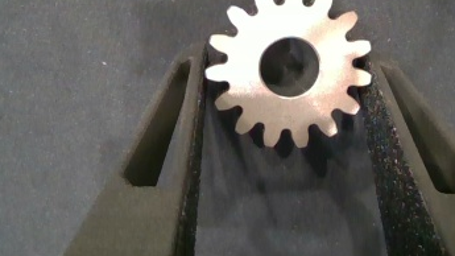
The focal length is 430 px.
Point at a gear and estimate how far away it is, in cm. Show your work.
Position in the image: (296, 24)
Edge pixels: (214, 65), (352, 65)
Size in the image = 352 - 214 = 138 px
Physical size ~ 3.5 cm
Distance from the camera = focal length * physical size / size in the image = 430 * 3.5 / 138 = 10.9 cm
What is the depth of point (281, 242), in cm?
14.2
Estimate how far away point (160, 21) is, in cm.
12.8
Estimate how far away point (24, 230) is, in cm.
13.5
